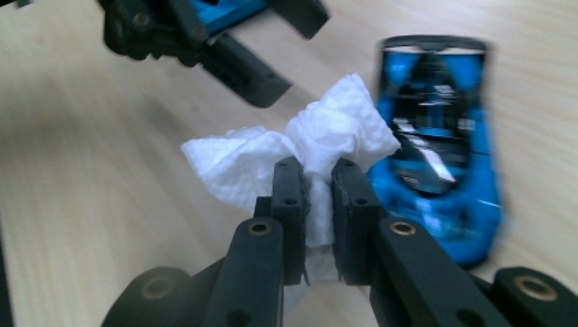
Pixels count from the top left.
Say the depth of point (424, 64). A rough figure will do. approximately 19 cm
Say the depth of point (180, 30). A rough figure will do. approximately 13 cm
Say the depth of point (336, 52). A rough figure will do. approximately 26 cm
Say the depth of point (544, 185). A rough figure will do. approximately 16 cm
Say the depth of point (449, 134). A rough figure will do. approximately 16 cm
